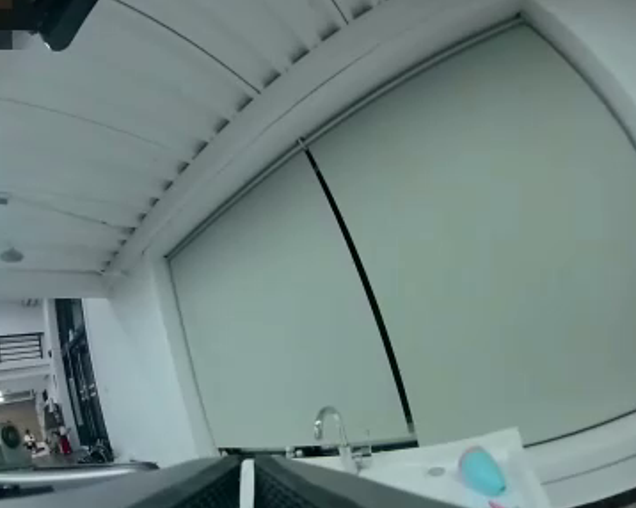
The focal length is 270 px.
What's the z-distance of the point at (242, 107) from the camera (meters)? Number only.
1.931
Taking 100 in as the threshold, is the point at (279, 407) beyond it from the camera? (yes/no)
No.
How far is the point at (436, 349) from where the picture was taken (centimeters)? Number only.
143.9
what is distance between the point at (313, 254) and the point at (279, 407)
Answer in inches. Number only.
45.9
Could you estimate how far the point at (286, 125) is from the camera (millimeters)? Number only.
1894
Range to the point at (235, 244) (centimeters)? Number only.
220.0
